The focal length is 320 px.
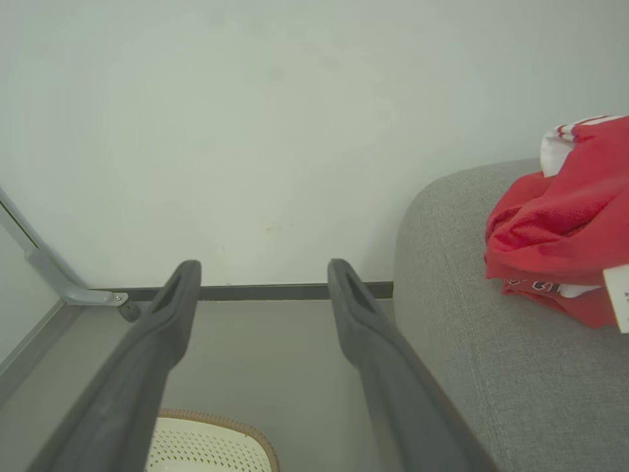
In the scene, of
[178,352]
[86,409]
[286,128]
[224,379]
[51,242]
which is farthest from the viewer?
[51,242]

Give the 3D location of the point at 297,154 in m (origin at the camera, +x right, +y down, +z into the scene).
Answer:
(-0.028, -0.133, 0.538)

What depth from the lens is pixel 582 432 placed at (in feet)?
0.615

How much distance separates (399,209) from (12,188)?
83.8cm

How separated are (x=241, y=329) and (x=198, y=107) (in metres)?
0.467

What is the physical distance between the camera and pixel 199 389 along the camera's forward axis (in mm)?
603

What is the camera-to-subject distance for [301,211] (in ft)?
1.986

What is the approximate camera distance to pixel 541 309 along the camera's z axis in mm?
253

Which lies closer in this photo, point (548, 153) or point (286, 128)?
point (548, 153)

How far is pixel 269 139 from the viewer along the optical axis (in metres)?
0.530

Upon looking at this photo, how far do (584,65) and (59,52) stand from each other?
73.8cm

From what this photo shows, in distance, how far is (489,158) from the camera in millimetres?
508

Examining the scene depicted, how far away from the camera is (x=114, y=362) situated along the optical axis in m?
0.064

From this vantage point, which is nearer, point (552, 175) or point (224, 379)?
point (552, 175)

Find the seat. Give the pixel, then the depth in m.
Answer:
(512,367), 0.233 m

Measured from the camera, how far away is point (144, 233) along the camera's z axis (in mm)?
686

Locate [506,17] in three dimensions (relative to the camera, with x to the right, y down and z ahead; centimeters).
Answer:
(22.2, -25.4, 40.6)

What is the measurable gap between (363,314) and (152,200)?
25.59 inches
